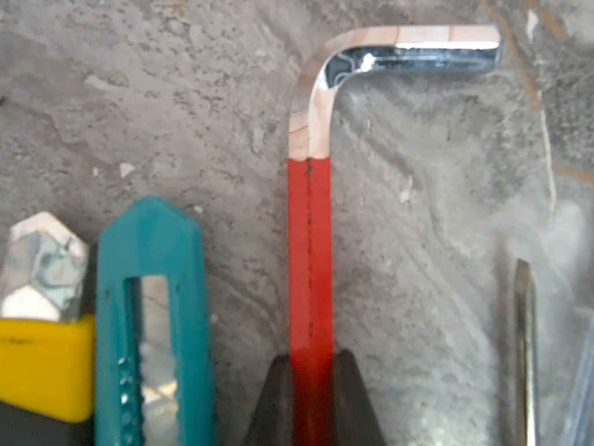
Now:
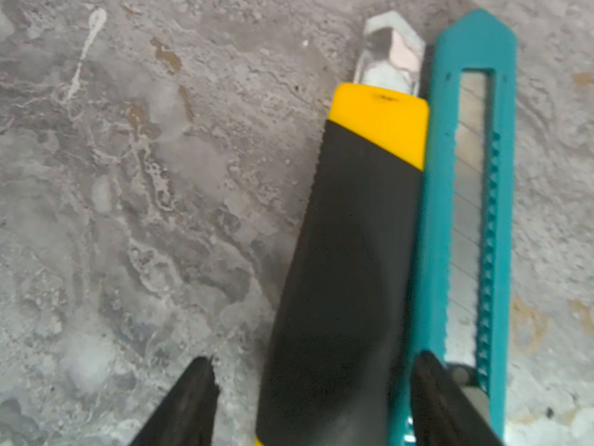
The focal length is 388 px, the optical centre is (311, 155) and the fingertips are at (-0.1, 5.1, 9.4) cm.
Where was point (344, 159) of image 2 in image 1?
out of view
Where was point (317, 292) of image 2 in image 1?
out of view
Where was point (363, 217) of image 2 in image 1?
out of view
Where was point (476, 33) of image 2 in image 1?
[138, 232]
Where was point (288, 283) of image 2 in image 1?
out of view
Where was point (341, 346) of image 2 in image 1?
out of view
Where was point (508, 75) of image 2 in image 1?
[181, 282]
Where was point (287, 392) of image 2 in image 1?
out of view
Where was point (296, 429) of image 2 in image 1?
out of view
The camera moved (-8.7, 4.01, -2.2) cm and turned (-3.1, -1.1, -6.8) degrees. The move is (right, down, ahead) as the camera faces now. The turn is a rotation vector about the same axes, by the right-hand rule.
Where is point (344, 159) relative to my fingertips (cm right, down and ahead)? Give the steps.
Same point in image 1: out of view, so can't triangulate
Depth by eye ≈ 11.0 cm
Right of the camera = (x - centre x) × depth / focal length = (344 - 311) × 11.0 / 388 = 0.9 cm
Down from the camera = (y - centre y) × depth / focal length = (159 - 155) × 11.0 / 388 = 0.1 cm
From the fingertips = (right, down, depth) - fingertips = (0.9, 0.1, 11.0) - (-0.1, 5.1, 9.4) = (1.0, -5.0, 1.6) cm
Between the fingers? no
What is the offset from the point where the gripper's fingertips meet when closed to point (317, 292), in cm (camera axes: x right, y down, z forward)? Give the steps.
Same point in image 1: out of view, so can't triangulate
Depth by eye ≈ 10.8 cm
Right of the camera ≈ 0.1 cm
Down from the camera ≈ 3.6 cm
From the fingertips = (right, down, depth) - fingertips = (0.1, 3.6, 10.8) - (-0.1, 5.1, 9.4) = (0.2, -1.5, 1.4) cm
Between the fingers? no
